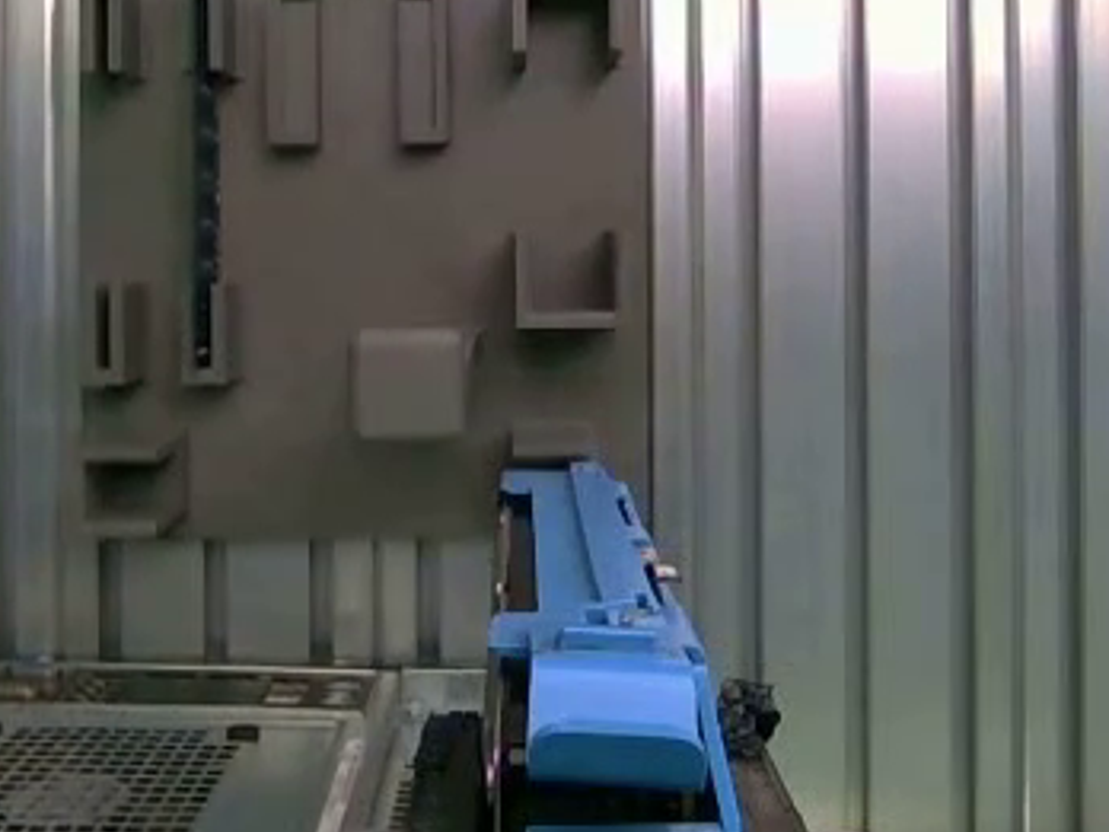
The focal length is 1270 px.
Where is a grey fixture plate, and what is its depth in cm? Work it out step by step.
Position in the image: (361, 247)
Endpoints: (81, 245), (648, 245)
Span in pixels = 648 - 81 = 567 px
Physical span: about 20.7 cm
Depth = focal length * physical span / span in pixels = 1270 * 20.7 / 567 = 46.4 cm
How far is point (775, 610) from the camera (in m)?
0.465
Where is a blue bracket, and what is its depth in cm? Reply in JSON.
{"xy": [613, 734], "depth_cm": 12.1}
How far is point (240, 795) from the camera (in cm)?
34.8
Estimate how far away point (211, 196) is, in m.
0.453
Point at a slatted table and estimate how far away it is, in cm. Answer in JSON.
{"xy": [1085, 259], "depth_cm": 46.7}
